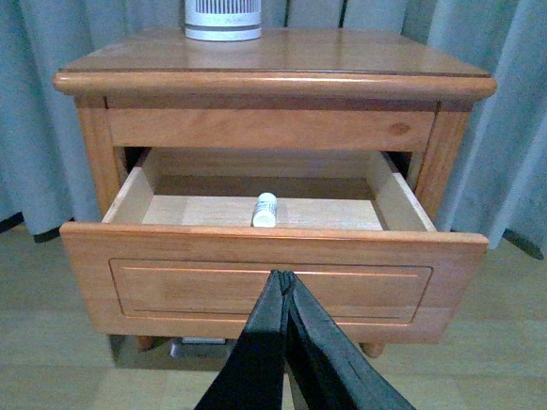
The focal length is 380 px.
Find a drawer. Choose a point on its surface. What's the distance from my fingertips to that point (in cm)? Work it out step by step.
Where the fingertips would meet: at (278, 284), depth ≈ 10.2 cm
Drawer: at (175, 263), depth ≈ 36.6 cm
Forward = object depth - fingertip depth = 36.6 - 10.2 = 26.4 cm
Right of the fingertips ≈ -7.7 cm
Down from the fingertips ≈ 3.5 cm
Straight-line distance = sqrt(forward^2 + right^2 + down^2) = sqrt(26.4^2 + (-7.7)^2 + 3.5^2) = 27.7 cm
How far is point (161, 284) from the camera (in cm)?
38.3
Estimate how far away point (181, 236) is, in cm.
34.8
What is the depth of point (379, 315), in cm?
39.5
